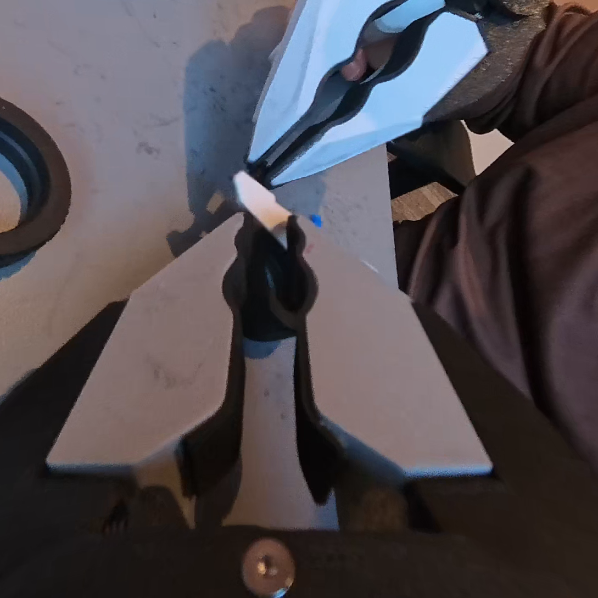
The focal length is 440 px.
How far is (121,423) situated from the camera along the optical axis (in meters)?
0.070

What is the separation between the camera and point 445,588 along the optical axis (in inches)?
2.07

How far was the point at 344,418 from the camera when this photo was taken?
73mm

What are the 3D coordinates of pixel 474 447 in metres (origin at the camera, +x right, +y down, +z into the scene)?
(0.026, 0.022, 0.071)

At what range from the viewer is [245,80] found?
20.4 cm

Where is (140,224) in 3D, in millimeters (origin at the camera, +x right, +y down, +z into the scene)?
(-54, -26, 142)

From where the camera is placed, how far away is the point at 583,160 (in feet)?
1.074

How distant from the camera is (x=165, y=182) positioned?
0.154m

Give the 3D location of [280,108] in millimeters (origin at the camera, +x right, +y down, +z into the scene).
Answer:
(-7, -65, 143)

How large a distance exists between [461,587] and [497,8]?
19.2 centimetres

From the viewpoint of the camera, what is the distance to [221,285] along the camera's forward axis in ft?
0.324

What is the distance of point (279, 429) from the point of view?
0.575 feet

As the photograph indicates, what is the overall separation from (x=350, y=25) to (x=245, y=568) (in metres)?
0.154

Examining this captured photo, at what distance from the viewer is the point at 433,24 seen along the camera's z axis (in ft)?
0.512
